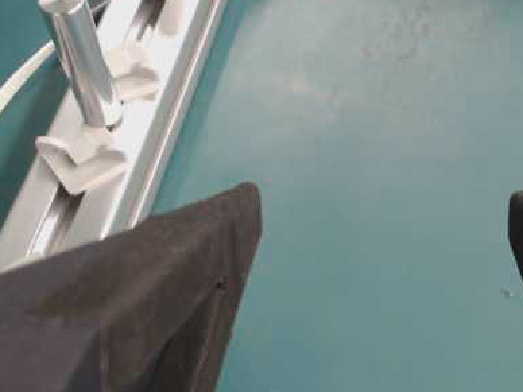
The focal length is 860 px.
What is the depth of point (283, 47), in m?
0.322
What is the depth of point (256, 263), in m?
0.275
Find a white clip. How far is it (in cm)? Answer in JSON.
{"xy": [85, 163], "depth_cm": 25.2}
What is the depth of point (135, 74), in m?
0.270
